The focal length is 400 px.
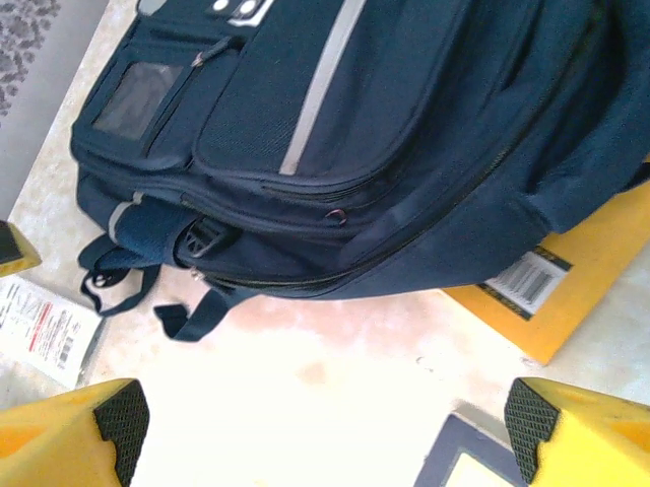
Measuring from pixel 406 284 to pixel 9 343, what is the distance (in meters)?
0.496

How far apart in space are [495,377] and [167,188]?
0.257 metres

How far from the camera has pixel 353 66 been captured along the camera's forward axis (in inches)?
8.51

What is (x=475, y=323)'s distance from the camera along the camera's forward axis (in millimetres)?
239

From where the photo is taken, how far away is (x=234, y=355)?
31.3 centimetres

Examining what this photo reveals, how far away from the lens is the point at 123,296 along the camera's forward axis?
0.395 meters

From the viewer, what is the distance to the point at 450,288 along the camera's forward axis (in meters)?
0.238

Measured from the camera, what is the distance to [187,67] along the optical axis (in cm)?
33.9

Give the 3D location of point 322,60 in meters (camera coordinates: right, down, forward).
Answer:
(-0.002, -0.104, 0.220)

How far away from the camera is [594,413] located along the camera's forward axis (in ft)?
0.235

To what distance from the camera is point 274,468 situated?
10.62 inches

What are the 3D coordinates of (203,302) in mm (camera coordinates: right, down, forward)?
(-96, 43, 315)

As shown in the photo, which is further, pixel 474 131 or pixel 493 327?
pixel 493 327

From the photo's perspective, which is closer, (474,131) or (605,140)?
(605,140)

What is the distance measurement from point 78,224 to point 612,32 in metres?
0.522

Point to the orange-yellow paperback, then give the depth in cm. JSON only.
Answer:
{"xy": [579, 274], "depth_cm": 21.0}

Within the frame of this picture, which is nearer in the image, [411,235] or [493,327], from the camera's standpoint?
[411,235]

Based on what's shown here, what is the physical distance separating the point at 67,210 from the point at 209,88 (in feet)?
1.020
